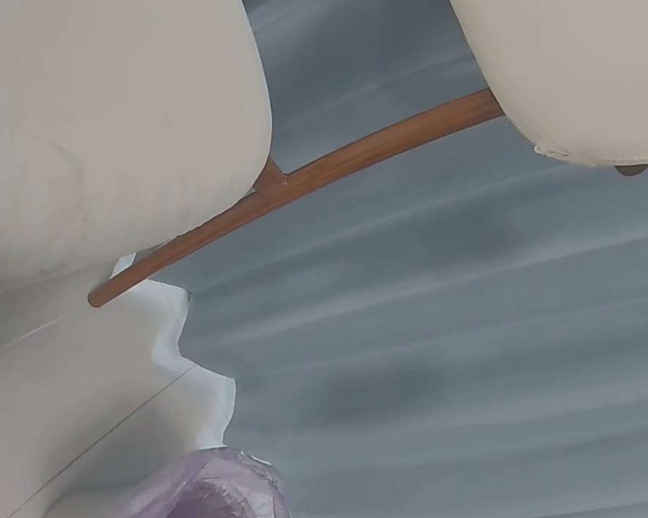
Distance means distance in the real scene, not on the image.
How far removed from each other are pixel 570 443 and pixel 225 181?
0.61 metres

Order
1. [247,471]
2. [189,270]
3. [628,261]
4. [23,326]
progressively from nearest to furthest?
[247,471]
[628,261]
[23,326]
[189,270]

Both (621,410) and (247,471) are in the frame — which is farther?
(621,410)

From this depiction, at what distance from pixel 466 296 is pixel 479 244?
0.228 feet

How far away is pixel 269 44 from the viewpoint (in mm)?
471

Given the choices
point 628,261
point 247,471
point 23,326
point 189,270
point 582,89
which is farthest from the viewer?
point 189,270

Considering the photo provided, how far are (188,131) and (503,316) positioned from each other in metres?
0.46

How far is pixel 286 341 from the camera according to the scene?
0.58m

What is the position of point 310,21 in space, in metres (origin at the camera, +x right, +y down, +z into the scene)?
(-0.020, -0.288, 0.443)

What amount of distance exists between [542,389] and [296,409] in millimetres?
406

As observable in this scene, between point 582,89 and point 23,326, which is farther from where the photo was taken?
point 23,326

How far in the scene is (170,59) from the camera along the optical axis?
0.21 meters

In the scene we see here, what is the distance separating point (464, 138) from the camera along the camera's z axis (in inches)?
16.23

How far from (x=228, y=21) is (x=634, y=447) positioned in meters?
0.75

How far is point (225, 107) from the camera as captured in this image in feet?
0.84

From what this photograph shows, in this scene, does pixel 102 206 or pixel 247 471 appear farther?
pixel 247 471

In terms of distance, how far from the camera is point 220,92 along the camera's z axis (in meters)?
0.25

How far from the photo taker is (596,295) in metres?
0.44

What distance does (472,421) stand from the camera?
466mm

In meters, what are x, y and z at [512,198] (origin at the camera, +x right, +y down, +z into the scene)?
(0.234, -0.084, 0.454)

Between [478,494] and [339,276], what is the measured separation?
43.0 cm

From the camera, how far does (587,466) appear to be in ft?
1.51

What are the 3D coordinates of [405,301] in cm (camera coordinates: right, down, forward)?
(10.6, 5.4, 49.0)
